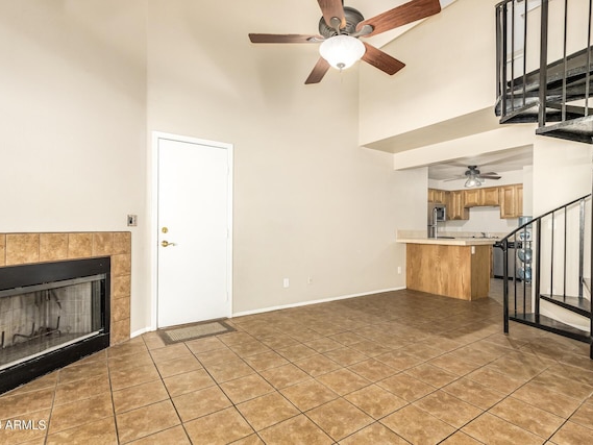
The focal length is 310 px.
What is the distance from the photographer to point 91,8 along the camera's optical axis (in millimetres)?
2818

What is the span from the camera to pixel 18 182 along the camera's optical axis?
232cm

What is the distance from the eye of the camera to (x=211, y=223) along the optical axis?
3.73 meters

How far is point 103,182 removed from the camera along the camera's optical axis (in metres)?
2.92

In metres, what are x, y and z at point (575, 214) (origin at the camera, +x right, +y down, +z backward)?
(3.08, -0.09, -3.33)

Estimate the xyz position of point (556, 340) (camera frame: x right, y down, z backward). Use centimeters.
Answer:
(254, 115, -296)

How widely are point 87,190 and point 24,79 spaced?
2.93 ft

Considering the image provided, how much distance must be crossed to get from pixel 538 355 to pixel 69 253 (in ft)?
13.3

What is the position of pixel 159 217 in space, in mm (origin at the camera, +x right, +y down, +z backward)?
(-1464, -57, -3412)

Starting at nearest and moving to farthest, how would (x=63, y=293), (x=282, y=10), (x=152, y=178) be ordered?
(x=63, y=293) < (x=152, y=178) < (x=282, y=10)

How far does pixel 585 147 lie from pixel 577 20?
128cm

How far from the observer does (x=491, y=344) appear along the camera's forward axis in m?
2.89

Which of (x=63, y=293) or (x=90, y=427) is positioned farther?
(x=63, y=293)

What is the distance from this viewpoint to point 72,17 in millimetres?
2681

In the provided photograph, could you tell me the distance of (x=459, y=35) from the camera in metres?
3.80

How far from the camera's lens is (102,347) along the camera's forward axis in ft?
9.44

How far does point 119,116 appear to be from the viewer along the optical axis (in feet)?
9.96

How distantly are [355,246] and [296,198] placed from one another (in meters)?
1.36

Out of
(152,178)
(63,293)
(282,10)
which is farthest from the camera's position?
(282,10)

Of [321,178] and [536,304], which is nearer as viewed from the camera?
[536,304]

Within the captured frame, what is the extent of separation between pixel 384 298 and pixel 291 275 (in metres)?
1.58

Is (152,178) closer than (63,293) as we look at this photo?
No

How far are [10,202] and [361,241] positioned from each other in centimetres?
421
